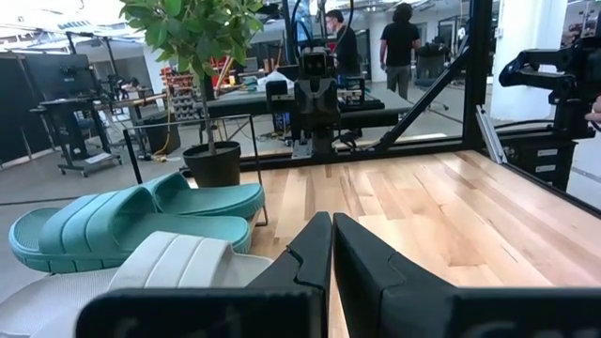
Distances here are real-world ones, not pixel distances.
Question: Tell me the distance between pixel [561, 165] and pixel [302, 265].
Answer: 82.6 cm

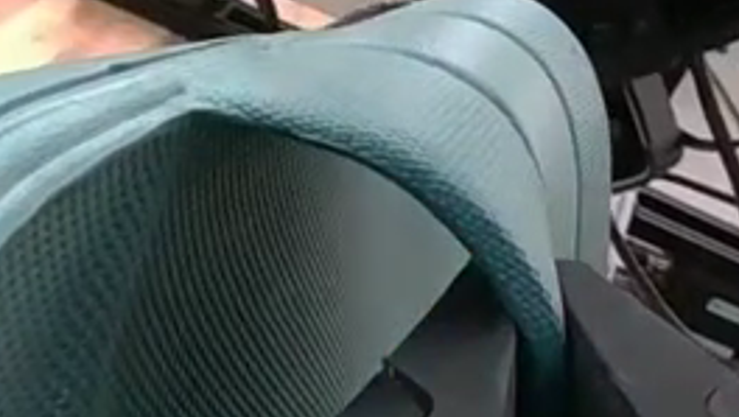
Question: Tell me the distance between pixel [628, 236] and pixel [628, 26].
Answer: 53.9 cm

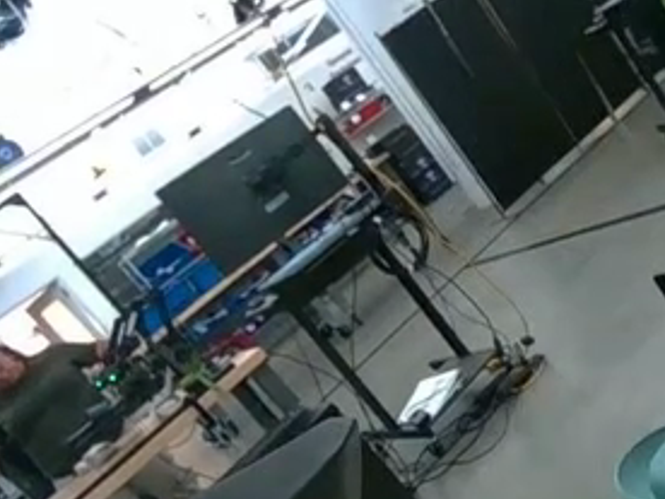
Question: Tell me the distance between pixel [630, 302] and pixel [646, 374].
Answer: 65.6 cm

